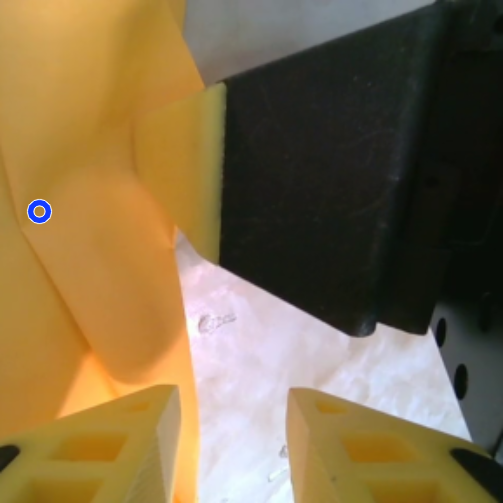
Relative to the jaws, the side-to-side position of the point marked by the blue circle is 4.6 cm to the left.
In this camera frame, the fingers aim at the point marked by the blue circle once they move up.
